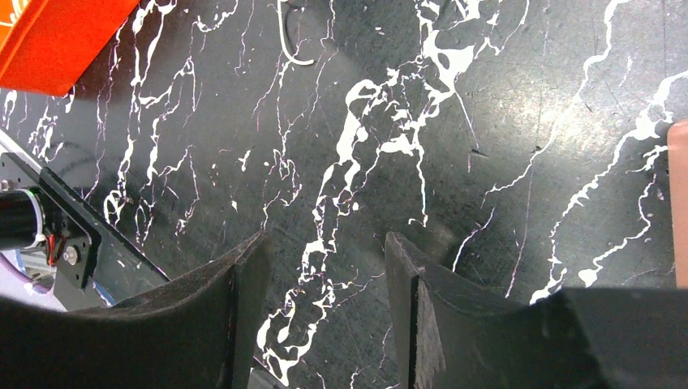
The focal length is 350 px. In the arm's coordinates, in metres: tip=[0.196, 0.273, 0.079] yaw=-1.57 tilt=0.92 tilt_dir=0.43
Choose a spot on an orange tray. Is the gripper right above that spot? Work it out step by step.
Orange tray: at (63, 30)
Going straight down, the gripper lands at: (383, 221)
Error right in the picture ≈ -0.260 m
Error up in the picture ≈ 0.145 m
Picture right, in the arm's axes = (cos(yaw), sin(yaw)) = (cos(-1.57), sin(-1.57)) = (0.001, -1.000)
Picture up, in the arm's axes = (-sin(yaw), cos(yaw)) = (1.000, 0.001)
Move = error right × picture right + error up × picture up = -0.260 × (0.001, -1.000) + 0.145 × (1.000, 0.001) = (0.145, 0.260) m
Goal = tip + move = (0.196, 0.273) + (0.145, 0.260) = (0.341, 0.533) m
Length of the move = √(0.145² + 0.260²) = 0.298 m
Lined up (within 0.02 m)? 0.298 ≥ 0.02, so no
